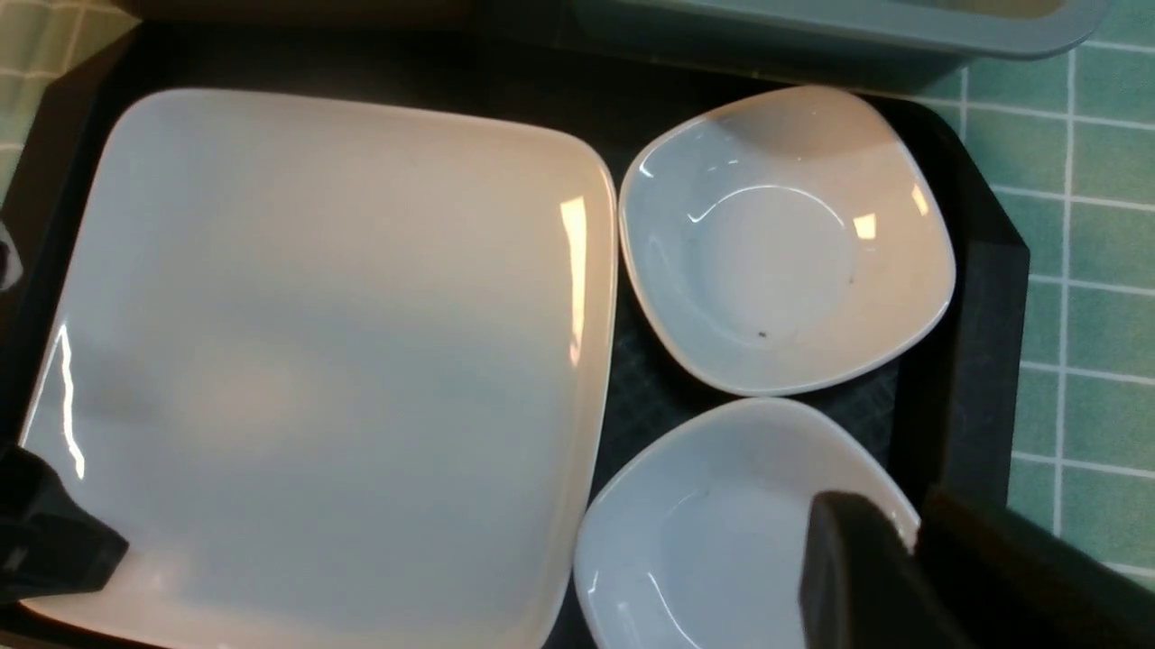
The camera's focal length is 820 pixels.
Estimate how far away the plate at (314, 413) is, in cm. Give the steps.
True size ≈ 24.3 cm
Edges: (46, 350), (602, 413)
Size in the image = √((602 − 46)² + (413 − 350)²) = 560 px
Distance from the camera = focal length × true size ÷ size in the image = 820 × 24.3 ÷ 560 = 35.6 cm
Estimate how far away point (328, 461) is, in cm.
35.0
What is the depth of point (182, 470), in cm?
35.4
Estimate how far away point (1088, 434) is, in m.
0.349
